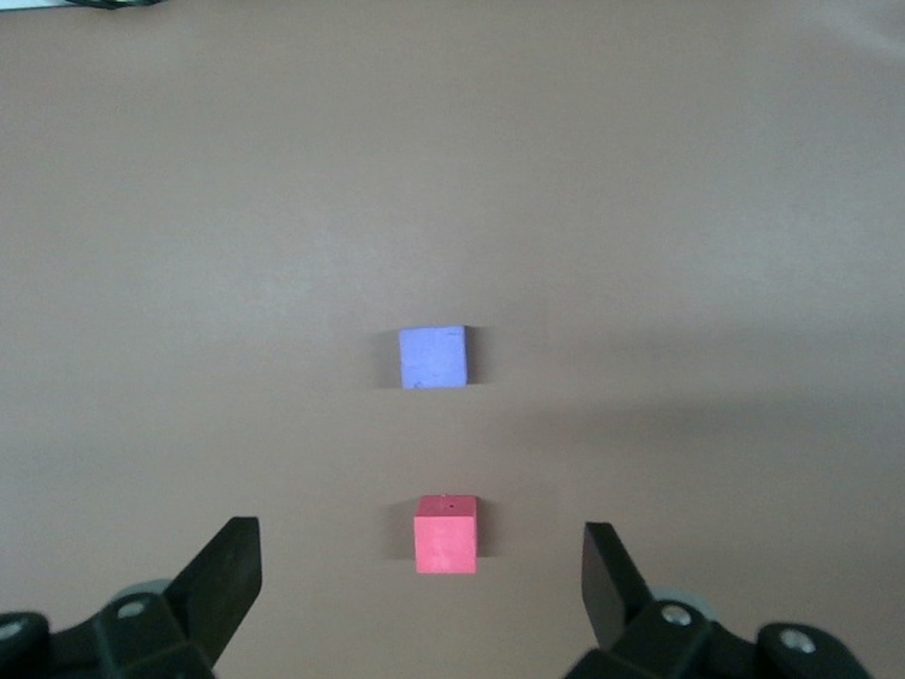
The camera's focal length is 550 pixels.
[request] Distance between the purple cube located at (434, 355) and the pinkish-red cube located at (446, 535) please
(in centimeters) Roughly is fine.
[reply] roughly 18cm
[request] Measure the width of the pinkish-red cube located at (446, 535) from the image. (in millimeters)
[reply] roughly 62mm
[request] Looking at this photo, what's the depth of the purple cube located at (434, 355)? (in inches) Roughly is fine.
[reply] roughly 21in
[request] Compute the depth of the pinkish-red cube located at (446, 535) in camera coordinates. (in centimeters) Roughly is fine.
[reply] roughly 54cm
